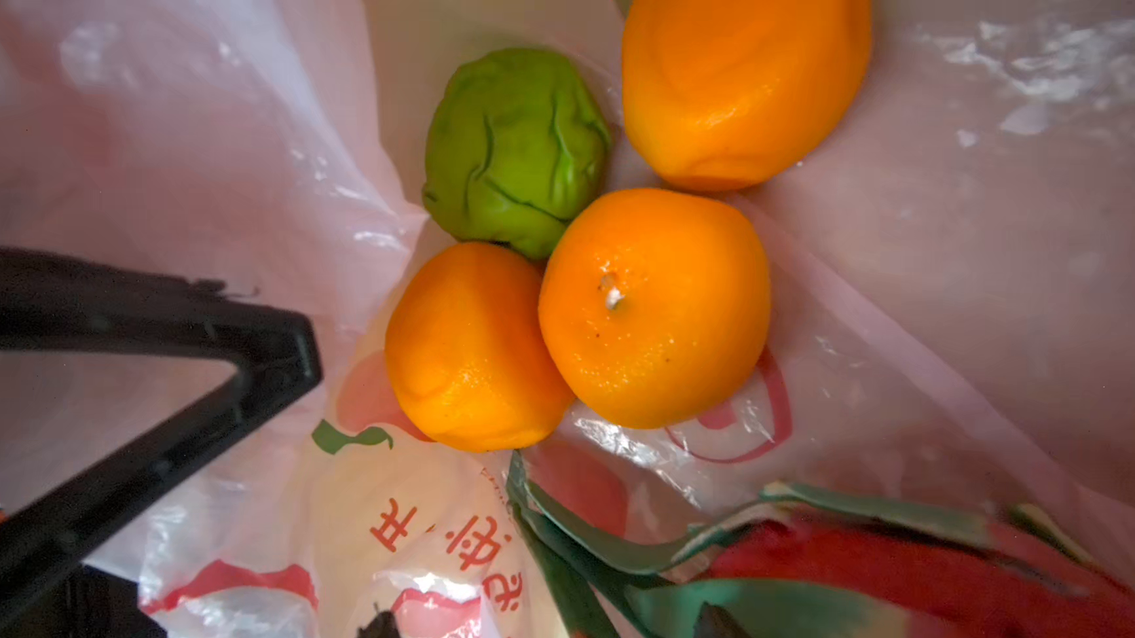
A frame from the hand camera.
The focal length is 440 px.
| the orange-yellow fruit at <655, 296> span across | 70 millimetres |
